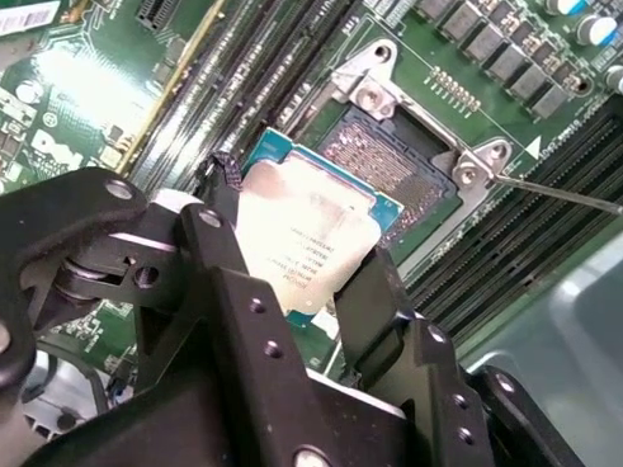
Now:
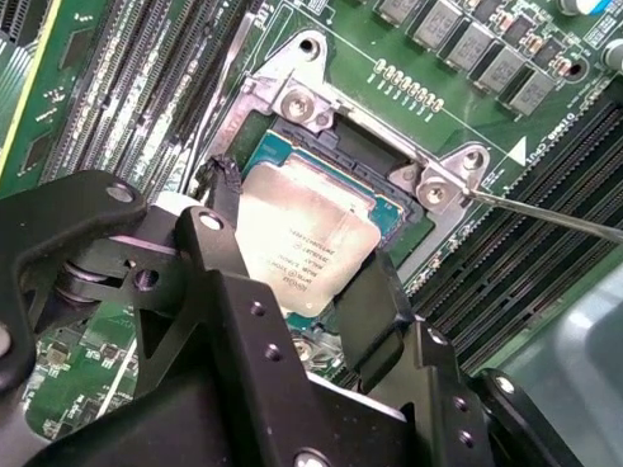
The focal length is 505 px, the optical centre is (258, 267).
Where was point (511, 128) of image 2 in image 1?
[530, 128]
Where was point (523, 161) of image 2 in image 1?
[536, 155]
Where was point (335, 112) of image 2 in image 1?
[397, 105]
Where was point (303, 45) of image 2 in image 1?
[378, 50]
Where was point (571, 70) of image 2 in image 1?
[580, 86]
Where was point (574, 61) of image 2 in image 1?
[582, 80]
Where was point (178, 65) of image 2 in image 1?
[279, 57]
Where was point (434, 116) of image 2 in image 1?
[472, 114]
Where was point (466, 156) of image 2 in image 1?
[493, 148]
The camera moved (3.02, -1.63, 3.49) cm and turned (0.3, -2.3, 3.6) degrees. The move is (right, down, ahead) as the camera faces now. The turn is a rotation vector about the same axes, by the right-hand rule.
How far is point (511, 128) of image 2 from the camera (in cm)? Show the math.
Match in image 1: (530, 128)
Lens distortion: small
Without the rotation = (530, 128) rotated by (-0.3, 2.3, -3.6) degrees = (547, 110)
Shift in x = 547 - 511 = 36 px
Pixels from centre = 547 - 258 = 289 px
Depth = (focal length · move right - pixels from centre · move ahead) / shift = (505 · 3.02 - 289 · 3.49) / 36 = (1525.1 - 1008.61) / 36 = 516.49 / 36 = 14.3 cm
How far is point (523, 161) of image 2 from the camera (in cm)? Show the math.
Match in image 1: (536, 155)
Lens distortion: small
Without the rotation = (536, 155) rotated by (-0.3, 2.3, -3.6) degrees = (555, 137)
Shift in x = 555 - 523 = 32 px
Pixels from centre = 555 - 258 = 297 px
Depth = (focal length · move right - pixels from centre · move ahead) / shift = (505 · 3.02 - 297 · 3.49) / 32 = (1525.1 - 1036.53) / 32 = 488.57 / 32 = 15.3 cm
